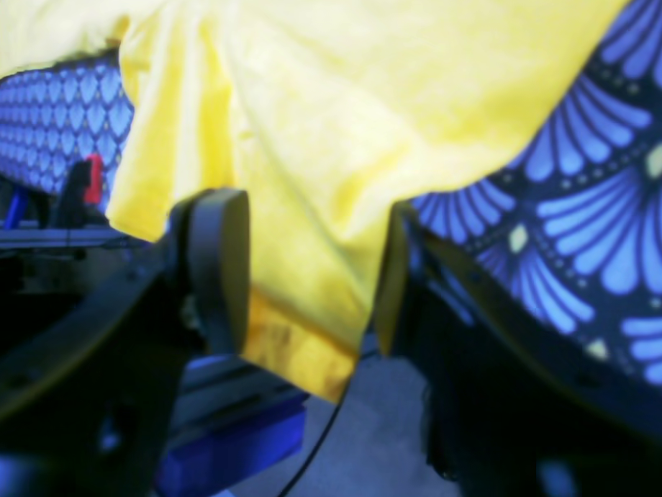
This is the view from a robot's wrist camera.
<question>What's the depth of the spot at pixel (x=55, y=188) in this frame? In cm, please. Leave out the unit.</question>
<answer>30.4</answer>
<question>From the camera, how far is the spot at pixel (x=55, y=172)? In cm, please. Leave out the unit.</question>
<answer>30.4</answer>
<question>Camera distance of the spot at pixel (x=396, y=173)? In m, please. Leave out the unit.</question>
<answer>0.114</answer>
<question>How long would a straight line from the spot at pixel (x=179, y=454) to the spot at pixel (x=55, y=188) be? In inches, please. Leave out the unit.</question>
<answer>8.9</answer>
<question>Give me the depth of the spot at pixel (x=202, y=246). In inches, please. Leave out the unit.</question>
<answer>3.3</answer>
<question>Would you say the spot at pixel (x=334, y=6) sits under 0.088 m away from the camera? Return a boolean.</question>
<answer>False</answer>
